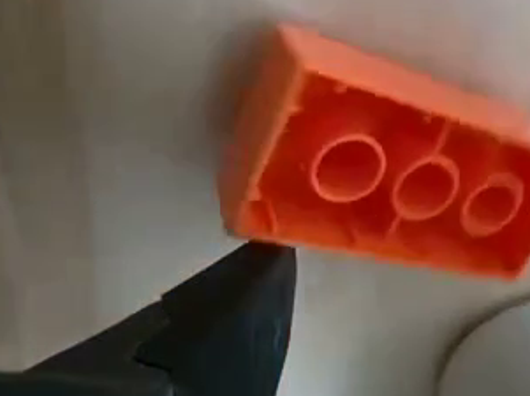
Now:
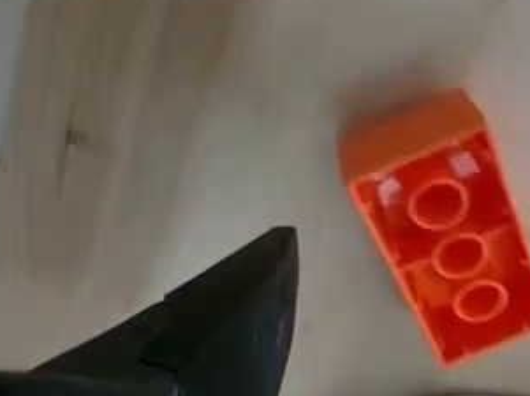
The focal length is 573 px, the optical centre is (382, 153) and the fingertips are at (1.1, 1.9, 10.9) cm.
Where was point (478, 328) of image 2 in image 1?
[510, 230]
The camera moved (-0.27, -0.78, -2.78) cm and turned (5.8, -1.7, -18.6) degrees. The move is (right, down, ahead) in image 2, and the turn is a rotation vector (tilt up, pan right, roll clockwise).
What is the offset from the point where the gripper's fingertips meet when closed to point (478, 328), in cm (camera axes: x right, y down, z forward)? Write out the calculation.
Same point in image 1: (510, 230)
Lens distortion: small
Without the rotation = (510, 230) rotated by (-5.8, 1.7, 18.6) degrees = (489, 331)
Parallax in x = 489 − 478 = 11 px
Pixels from centre = 489 − 382 = 107 px
Depth = (focal length × move right − pixels from centre × move ahead) / parallax = (573 × (-0.27) − 107 × (-2.78)) / 11 = (-154.71 − (-297.46)) / 11 = 142.75 / 11 = 13.0 cm
Right of the camera = (x − centre x) × depth / focal length = (478 − 382) × 13.0 / 573 = 2.2 cm
Down from the camera = (y − centre y) × depth / focal length = (328 − 153) × 13.0 / 573 = 4.0 cm
From the fingertips = (right, down, depth) − fingertips = (2.2, 4.0, 13.0) − (1.1, 1.9, 10.9) = (1.1, 2.1, 2.1) cm
Between the fingers? no
